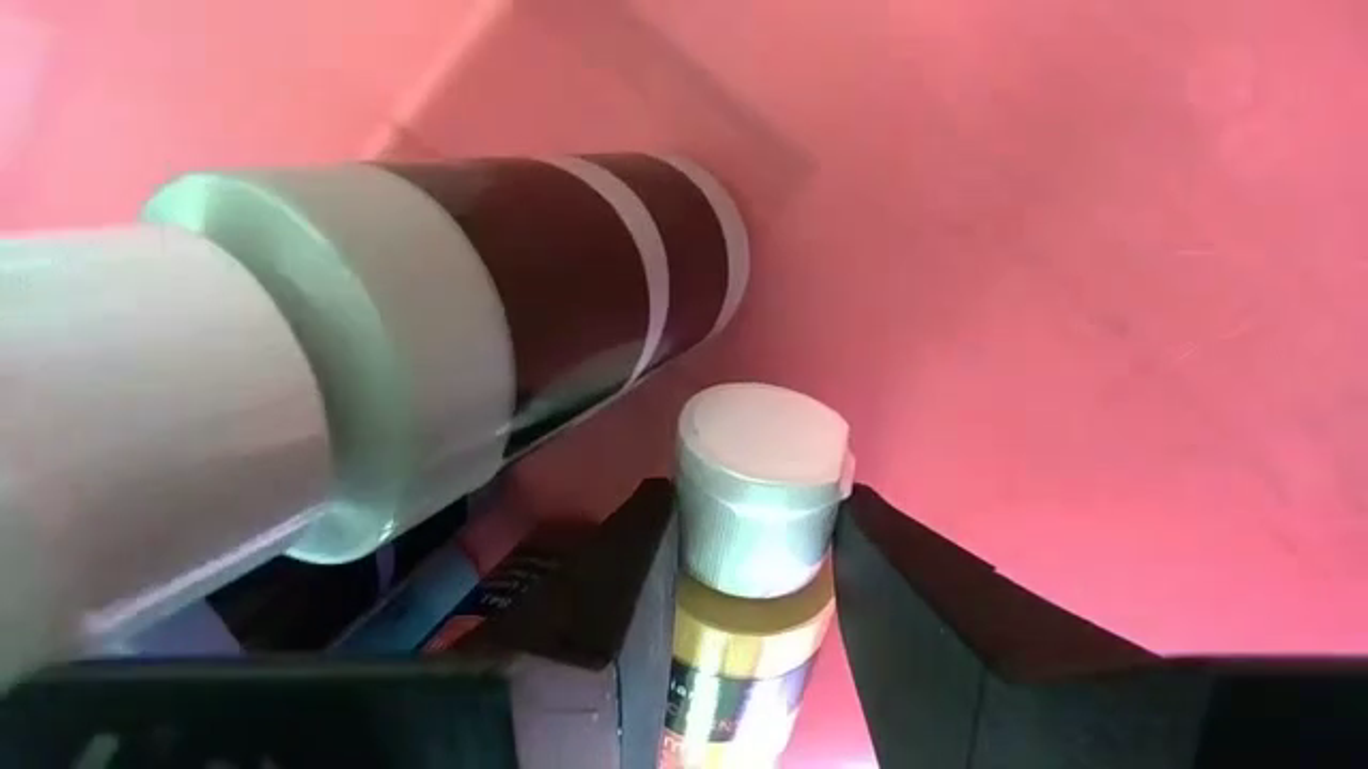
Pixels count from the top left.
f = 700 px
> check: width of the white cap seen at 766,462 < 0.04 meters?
yes
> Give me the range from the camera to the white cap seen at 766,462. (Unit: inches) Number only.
3.7
